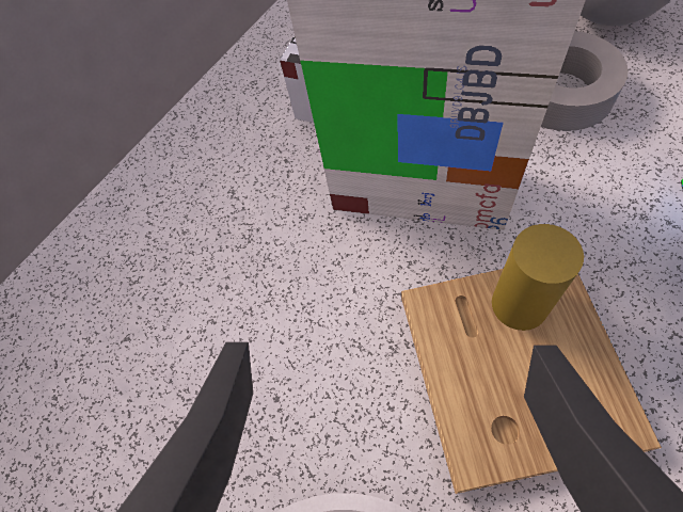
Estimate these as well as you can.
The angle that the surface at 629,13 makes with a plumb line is 18 degrees.
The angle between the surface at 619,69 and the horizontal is 0 degrees.
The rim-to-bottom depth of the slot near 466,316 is 0.3 centimetres.
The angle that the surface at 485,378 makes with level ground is 0 degrees.
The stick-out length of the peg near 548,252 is 4.9 centimetres.
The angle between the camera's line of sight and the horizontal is 61 degrees.
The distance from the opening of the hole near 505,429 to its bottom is 0.4 centimetres.
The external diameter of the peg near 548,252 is 2.4 centimetres.
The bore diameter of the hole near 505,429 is 1.1 centimetres.
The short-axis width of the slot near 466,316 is 0.6 centimetres.
